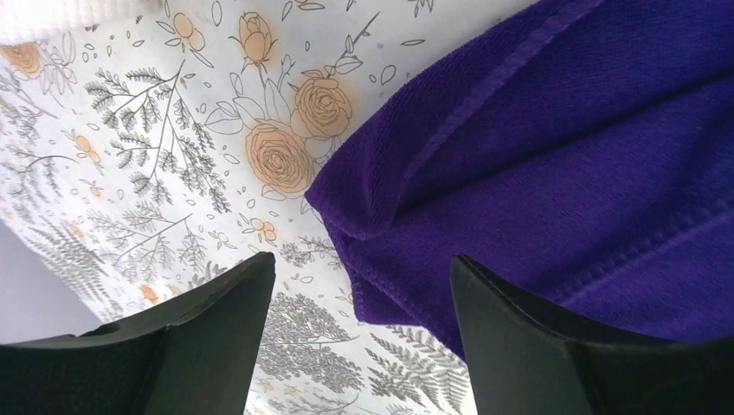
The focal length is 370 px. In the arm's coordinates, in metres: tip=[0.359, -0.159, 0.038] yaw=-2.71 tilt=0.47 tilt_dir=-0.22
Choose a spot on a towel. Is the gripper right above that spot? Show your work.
Towel: at (34, 19)
Where the gripper would land: (380, 230)
Gap right in the image ~ -0.146 m
Gap up in the image ~ 0.080 m
Image right, in the arm's axes = (cos(yaw), sin(yaw)) = (cos(-2.71), sin(-2.71)) = (-0.908, -0.418)
Image up, in the arm's axes = (-sin(yaw), cos(yaw)) = (0.418, -0.908)
Move = gap right * image right + gap up * image up = -0.146 * (-0.908, -0.418) + 0.080 * (0.418, -0.908) = (0.166, -0.012) m
New position = tip + move = (0.359, -0.159) + (0.166, -0.012) = (0.525, -0.171) m
Length of the move = sqrt(0.166**2 + (-0.012)**2) = 0.166 m
Lined up (within 0.02 m)? 0.166 >= 0.02, so no
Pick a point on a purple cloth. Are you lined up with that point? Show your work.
Purple cloth: at (541, 162)
Where the gripper would land: (380, 230)
Gap right in the image ~ 0.057 m
Gap up in the image ~ 0.042 m
Image right, in the arm's axes = (cos(yaw), sin(yaw)) = (cos(-2.71), sin(-2.71)) = (-0.908, -0.418)
Image up, in the arm's axes = (-sin(yaw), cos(yaw)) = (0.418, -0.908)
Move = gap right * image right + gap up * image up = 0.057 * (-0.908, -0.418) + 0.042 * (0.418, -0.908) = (-0.034, -0.062) m
New position = tip + move = (0.359, -0.159) + (-0.034, -0.062) = (0.325, -0.221) m
Length of the move = sqrt((-0.034)**2 + (-0.062)**2) = 0.071 m
Lined up (within 0.02 m)? 0.071 >= 0.02, so no
